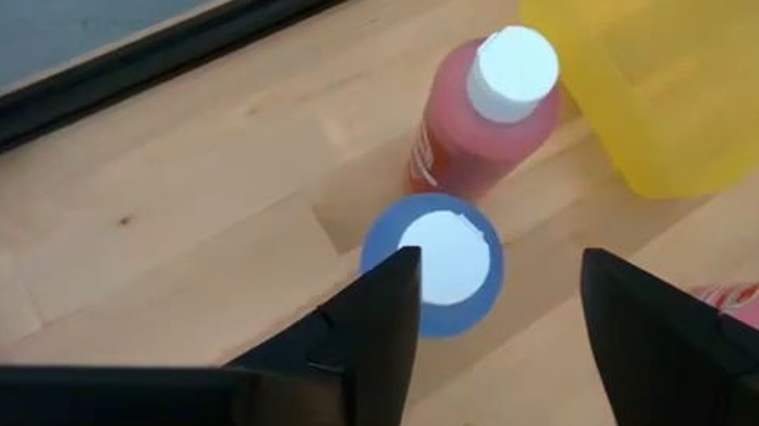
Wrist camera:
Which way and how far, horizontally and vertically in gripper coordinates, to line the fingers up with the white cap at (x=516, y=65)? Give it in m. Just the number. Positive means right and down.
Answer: [0.010, -0.034]
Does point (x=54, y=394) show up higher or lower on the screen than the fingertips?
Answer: lower
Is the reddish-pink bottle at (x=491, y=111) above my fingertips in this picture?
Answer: yes
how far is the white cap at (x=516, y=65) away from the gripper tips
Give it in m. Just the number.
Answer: 0.081
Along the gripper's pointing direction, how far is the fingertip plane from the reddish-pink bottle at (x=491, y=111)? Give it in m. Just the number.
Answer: 0.079
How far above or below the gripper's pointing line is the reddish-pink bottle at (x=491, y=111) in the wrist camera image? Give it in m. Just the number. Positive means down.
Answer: -0.017
